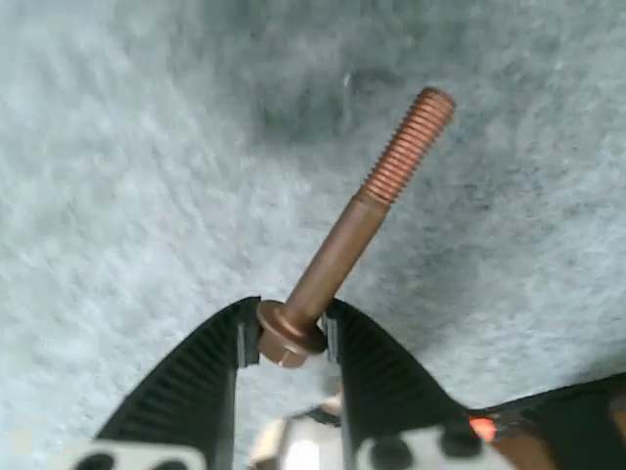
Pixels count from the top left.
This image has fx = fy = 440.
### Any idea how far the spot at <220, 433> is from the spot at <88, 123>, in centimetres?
10.4

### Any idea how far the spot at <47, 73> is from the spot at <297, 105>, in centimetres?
7.3

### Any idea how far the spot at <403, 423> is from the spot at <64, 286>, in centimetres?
15.0

